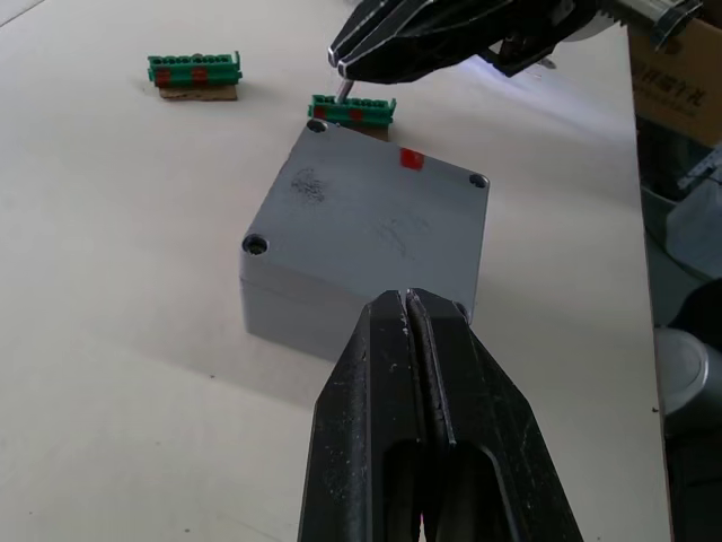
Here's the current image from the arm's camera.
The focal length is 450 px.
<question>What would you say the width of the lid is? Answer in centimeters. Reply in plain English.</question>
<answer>Close to 7.6 cm.</answer>
